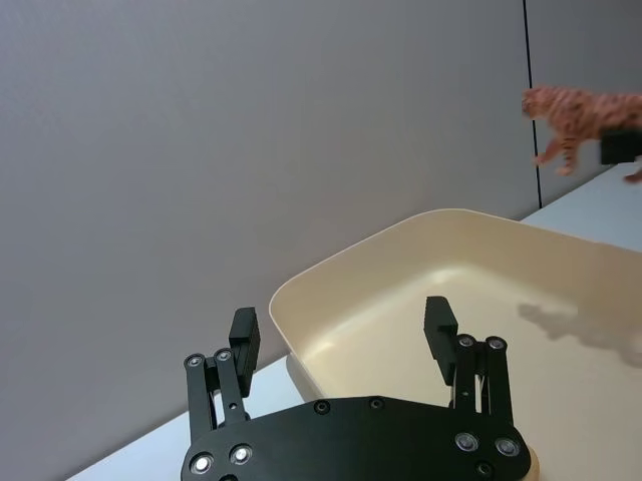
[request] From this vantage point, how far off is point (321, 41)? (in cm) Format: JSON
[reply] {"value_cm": 36.4}
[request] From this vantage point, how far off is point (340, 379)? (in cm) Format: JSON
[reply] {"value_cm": 36.2}
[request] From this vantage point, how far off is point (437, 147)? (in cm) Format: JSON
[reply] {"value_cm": 45.9}
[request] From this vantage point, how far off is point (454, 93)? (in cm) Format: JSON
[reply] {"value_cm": 44.9}
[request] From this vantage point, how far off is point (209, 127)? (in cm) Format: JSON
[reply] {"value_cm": 33.7}
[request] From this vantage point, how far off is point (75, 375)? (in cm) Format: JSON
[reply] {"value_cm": 33.4}
